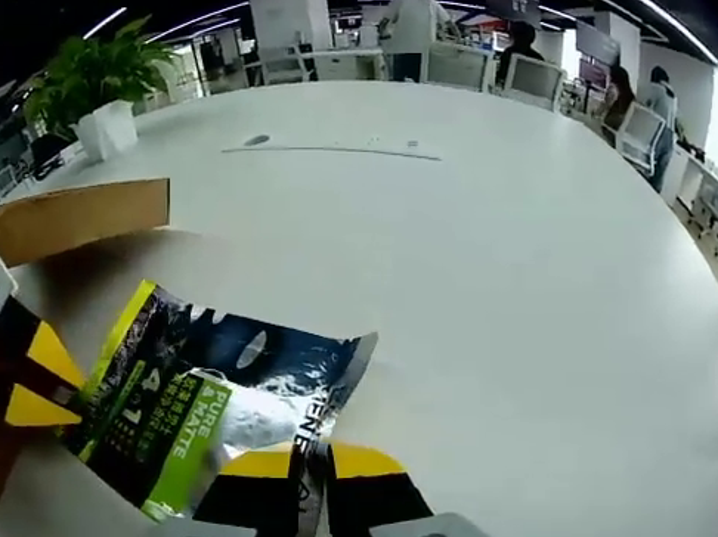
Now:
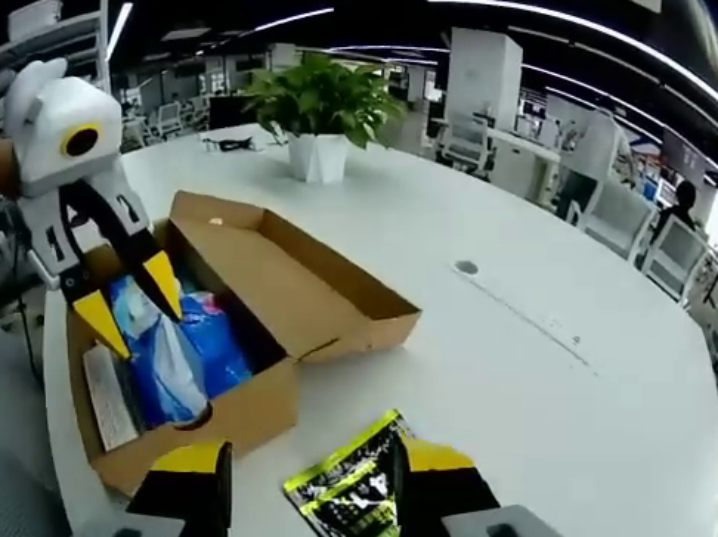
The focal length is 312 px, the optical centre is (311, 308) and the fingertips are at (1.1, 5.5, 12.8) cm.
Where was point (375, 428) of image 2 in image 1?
[132, 312]
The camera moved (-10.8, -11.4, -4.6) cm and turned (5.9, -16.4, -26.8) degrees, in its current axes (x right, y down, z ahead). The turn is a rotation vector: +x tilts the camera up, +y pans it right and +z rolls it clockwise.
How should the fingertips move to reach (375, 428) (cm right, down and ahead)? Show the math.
Same point in image 1: (132, 312)
Lens distortion: too large to triangulate
Estimated depth ≈ 24.9 cm
Right of the camera ≈ 5.5 cm
Down from the camera ≈ 10.3 cm
From the fingertips = (right, down, depth) − fingertips = (5.5, 10.3, 24.9) − (1.1, 5.5, 12.8) = (4.4, 4.8, 12.1) cm
Is that point where the fingertips would close? no
